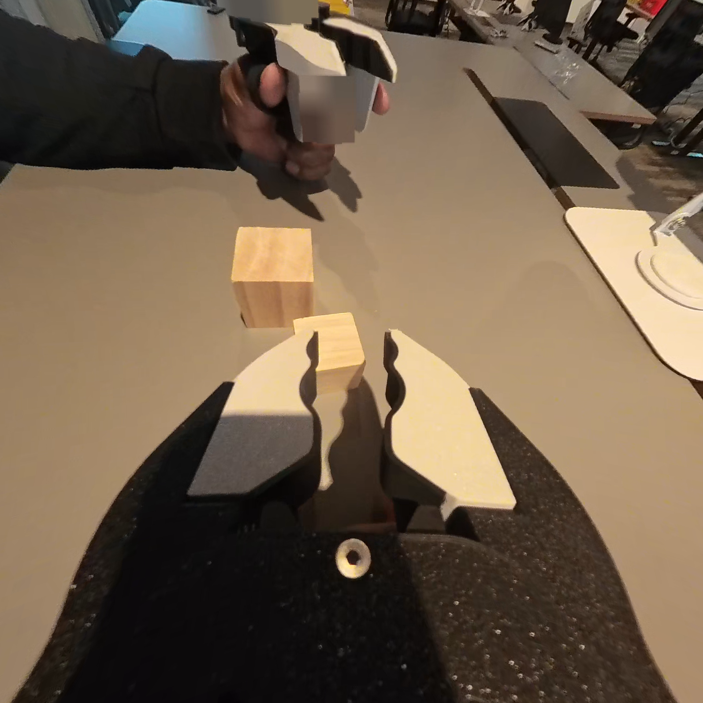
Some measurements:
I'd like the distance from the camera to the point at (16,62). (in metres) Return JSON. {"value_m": 0.243}
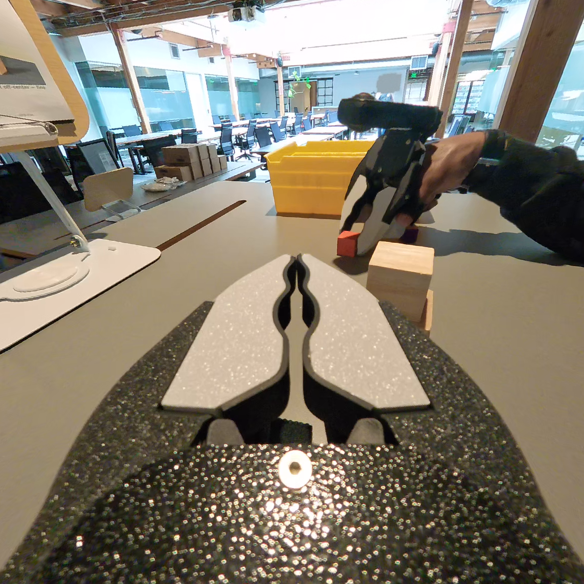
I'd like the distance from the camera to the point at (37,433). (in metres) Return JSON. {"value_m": 0.191}
